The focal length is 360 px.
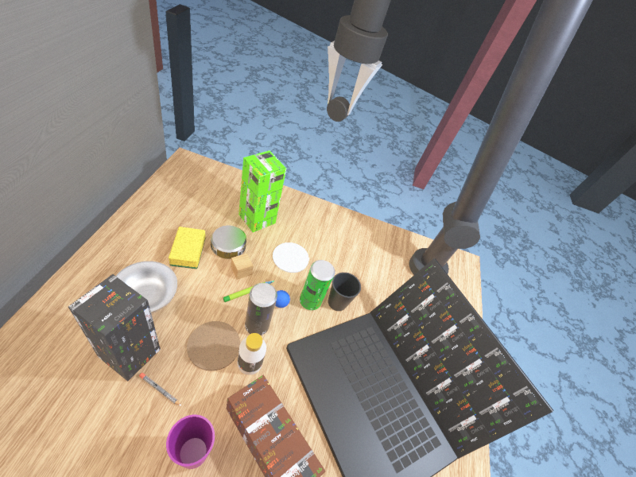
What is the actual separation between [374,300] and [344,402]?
0.267 m

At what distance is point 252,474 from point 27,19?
2.710 ft

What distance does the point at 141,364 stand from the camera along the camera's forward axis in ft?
2.203

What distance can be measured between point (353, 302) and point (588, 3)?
67.7 cm

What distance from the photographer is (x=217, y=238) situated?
0.867m

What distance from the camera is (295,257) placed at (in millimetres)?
920

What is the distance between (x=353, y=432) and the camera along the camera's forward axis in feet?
2.227

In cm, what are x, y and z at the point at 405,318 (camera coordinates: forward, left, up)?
(79.3, -19.3, -17.5)

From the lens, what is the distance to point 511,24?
1697mm

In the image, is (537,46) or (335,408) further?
(335,408)

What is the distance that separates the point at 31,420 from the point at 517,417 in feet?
2.689

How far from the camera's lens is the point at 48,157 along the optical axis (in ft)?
2.321

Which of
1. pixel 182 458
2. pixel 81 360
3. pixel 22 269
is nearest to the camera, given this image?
pixel 182 458

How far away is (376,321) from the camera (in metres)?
0.841

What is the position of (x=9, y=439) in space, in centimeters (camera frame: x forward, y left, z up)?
(57.1, 48.8, -31.7)

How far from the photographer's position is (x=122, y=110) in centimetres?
87.1

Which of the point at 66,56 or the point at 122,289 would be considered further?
the point at 66,56

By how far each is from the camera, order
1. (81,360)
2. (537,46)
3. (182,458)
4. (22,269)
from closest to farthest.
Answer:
(537,46) → (182,458) → (81,360) → (22,269)

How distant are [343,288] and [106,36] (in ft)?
2.424

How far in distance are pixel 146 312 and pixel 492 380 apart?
62.0 centimetres

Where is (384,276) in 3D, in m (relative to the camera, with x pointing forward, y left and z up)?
(0.952, -0.175, -0.100)

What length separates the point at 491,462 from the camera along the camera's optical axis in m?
1.426
